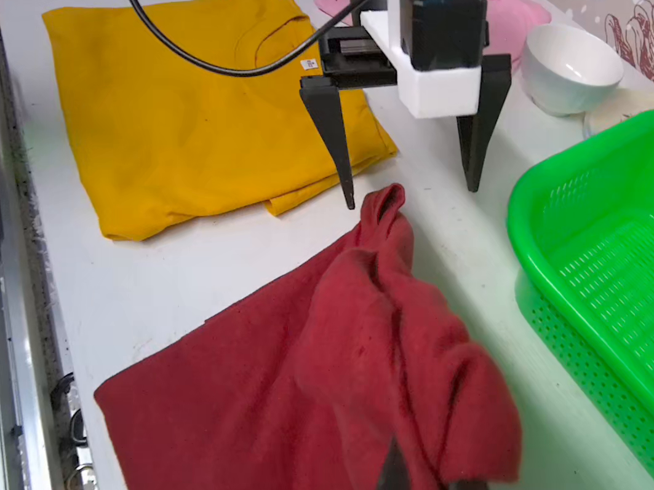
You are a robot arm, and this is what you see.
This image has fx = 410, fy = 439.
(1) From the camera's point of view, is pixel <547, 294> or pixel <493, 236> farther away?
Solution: Pixel <493, 236> is further away.
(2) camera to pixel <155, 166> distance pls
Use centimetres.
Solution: Close to 38 centimetres.
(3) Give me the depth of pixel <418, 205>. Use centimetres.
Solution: Depth: 37 centimetres.
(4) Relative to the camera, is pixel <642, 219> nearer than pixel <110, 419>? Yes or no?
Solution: no
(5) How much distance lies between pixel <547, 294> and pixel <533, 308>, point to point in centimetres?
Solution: I get 6 centimetres.
